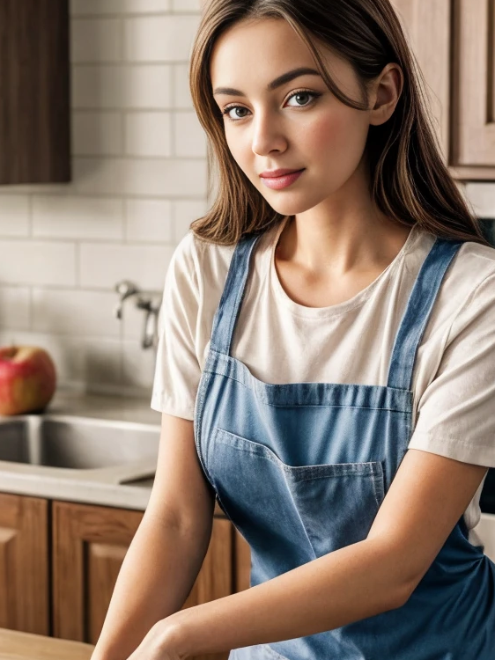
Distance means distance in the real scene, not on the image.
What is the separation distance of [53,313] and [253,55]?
6.63 feet

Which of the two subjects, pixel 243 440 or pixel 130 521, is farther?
pixel 130 521

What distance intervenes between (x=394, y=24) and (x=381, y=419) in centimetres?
45

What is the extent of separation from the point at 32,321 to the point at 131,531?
1.01 metres

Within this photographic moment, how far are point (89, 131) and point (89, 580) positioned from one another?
3.91ft

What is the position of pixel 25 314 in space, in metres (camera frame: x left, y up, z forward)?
(0.58, 0.04, 3.35)

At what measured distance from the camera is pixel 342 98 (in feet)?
4.53

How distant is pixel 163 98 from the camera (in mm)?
3072

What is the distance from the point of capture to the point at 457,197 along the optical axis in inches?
60.6

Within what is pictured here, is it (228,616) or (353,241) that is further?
(353,241)

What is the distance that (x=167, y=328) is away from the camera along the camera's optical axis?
1.62 m

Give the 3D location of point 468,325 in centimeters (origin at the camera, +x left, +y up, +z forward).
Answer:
(-24, 1, 139)

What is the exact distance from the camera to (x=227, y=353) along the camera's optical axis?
1554mm

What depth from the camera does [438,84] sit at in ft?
7.59

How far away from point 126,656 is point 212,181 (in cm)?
86

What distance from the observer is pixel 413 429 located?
1.43 m

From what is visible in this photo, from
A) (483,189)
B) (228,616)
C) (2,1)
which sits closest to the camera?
(228,616)

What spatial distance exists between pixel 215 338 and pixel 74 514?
106cm

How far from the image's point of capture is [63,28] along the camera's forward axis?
3.16 m

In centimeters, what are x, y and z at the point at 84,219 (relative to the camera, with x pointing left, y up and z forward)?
(41, 28, 323)

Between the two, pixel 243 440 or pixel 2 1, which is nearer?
pixel 243 440

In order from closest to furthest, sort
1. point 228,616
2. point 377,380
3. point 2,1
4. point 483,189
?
point 228,616 → point 377,380 → point 483,189 → point 2,1

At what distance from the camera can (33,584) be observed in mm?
2583
